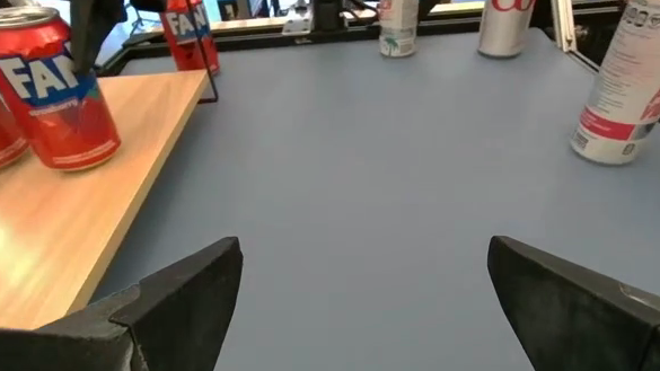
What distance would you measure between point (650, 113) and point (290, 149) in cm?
36.0

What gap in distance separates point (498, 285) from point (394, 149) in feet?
1.088

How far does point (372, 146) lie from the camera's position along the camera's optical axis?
1.415 feet

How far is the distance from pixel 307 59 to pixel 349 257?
1.522 feet

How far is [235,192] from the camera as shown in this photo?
1.256 feet

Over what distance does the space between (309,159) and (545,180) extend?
0.248 meters

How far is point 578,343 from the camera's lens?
0.237 ft

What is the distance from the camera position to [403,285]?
28.3 centimetres

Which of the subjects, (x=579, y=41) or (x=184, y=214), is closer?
(x=184, y=214)

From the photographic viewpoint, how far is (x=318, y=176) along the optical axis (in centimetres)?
39.4

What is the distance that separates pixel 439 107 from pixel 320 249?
0.286 meters

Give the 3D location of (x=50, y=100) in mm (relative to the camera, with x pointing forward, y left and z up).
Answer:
(292, 225, 68)

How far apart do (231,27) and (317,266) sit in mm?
634

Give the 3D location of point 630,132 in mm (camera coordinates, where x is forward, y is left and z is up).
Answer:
(347, -289, 51)

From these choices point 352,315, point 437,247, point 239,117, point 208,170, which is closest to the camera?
point 352,315

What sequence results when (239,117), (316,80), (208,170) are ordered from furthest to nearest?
(316,80) > (239,117) > (208,170)

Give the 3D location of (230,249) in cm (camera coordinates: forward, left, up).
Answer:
(9.7, 2.6, -1.7)

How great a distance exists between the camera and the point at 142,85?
48.8 centimetres

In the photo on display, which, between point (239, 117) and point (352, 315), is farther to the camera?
point (239, 117)

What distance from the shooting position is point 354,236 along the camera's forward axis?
12.78 inches

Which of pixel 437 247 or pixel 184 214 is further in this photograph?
pixel 184 214

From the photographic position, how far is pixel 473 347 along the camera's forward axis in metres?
0.244

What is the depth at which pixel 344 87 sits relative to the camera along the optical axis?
56.0 centimetres
